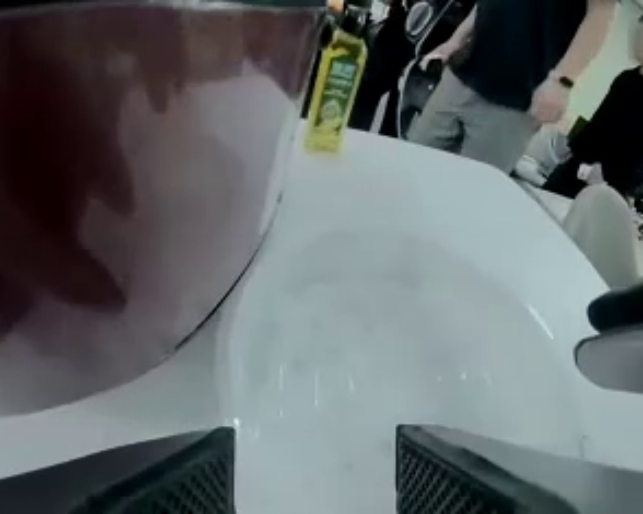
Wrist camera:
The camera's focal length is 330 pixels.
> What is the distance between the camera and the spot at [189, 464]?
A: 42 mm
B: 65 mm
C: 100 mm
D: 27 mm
B
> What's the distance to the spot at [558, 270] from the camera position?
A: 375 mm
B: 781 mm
A
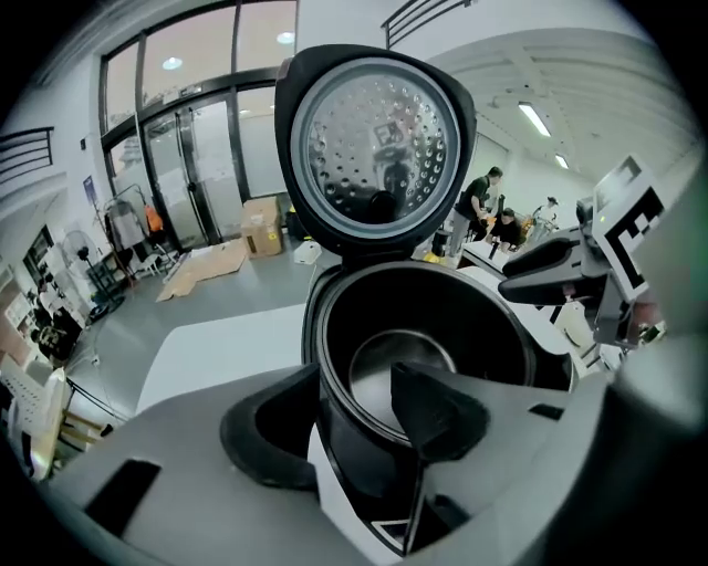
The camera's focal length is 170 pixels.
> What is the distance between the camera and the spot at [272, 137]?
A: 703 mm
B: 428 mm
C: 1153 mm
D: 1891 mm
D
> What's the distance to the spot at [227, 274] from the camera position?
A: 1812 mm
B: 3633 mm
A
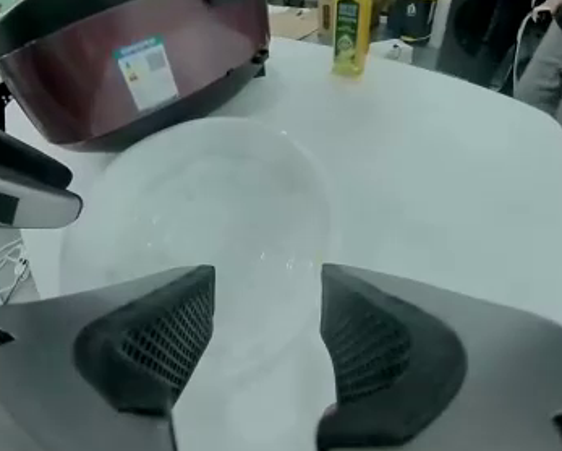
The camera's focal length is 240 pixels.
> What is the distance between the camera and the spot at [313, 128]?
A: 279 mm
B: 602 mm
A
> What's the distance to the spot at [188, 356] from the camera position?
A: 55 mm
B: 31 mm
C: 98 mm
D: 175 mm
C
